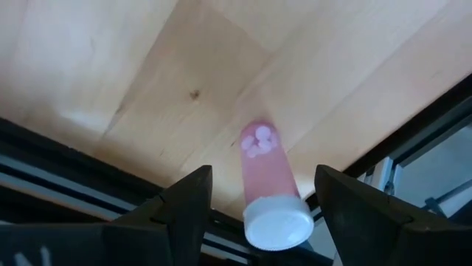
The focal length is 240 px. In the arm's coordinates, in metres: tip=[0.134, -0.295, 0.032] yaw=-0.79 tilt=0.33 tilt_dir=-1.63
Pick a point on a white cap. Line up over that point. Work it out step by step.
White cap: pixel (278, 223)
Where the gripper would land: (260, 177)
Offset right in the image ~ 0.000 m
Offset up in the image ~ -0.004 m
Image right, in the arm's axes = (cos(yaw), sin(yaw)) = (cos(-0.79), sin(-0.79)) = (0.704, -0.710)
Image up, in the arm's axes = (-sin(yaw), cos(yaw)) = (0.710, 0.704)
Move = offset right * image right + offset up * image up = 0.000 * (0.704, -0.710) + (-0.004) * (0.710, 0.704) = (-0.003, -0.003) m
Goal = tip + move = (0.134, -0.295) + (-0.003, -0.003) = (0.131, -0.298) m
Length of the move = sqrt((-0.003)**2 + (-0.003)**2) = 0.004 m
Already lined up (within 0.02 m)? 0.004 < 0.02, so yes
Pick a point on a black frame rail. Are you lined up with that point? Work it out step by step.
Black frame rail: pixel (66, 159)
Where the gripper would land: (260, 177)
Offset right in the image ~ -0.101 m
Offset up in the image ~ -0.011 m (measured parallel to the ground, though from here the point appears above the landing spot)
Image right, in the arm's axes = (cos(yaw), sin(yaw)) = (cos(-0.79), sin(-0.79)) = (0.704, -0.710)
Image up, in the arm's axes = (-sin(yaw), cos(yaw)) = (0.710, 0.704)
Move = offset right * image right + offset up * image up = -0.101 * (0.704, -0.710) + (-0.011) * (0.710, 0.704) = (-0.079, 0.064) m
Goal = tip + move = (0.134, -0.295) + (-0.079, 0.064) = (0.055, -0.231) m
Length of the move = sqrt((-0.079)**2 + 0.064**2) = 0.102 m
Lined up (within 0.02 m)? 0.102 >= 0.02, so no
